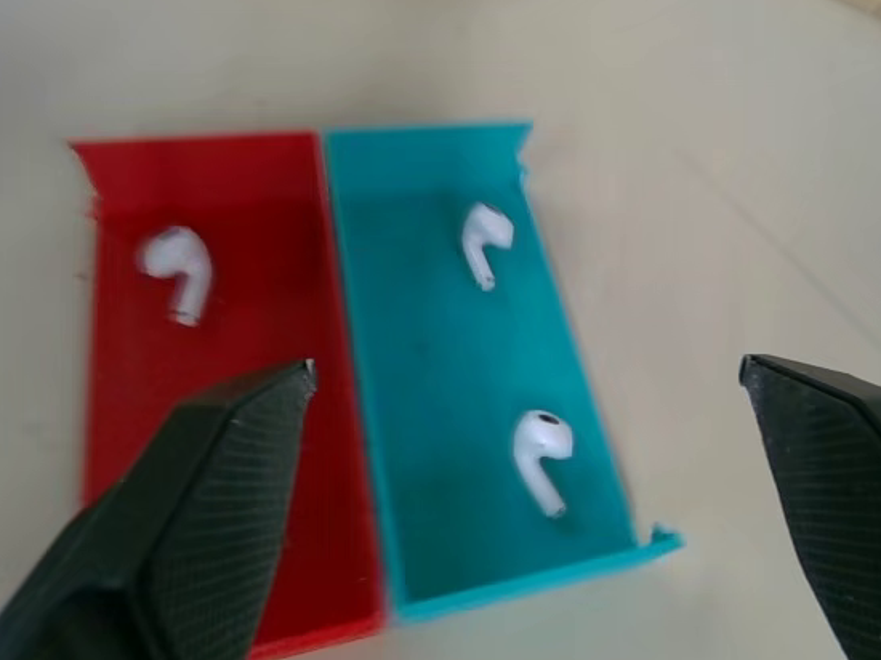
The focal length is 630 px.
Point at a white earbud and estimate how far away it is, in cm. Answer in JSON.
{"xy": [542, 433], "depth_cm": 19.6}
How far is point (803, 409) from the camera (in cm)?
8.5
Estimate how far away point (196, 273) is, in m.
0.21
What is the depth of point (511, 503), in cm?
19.8
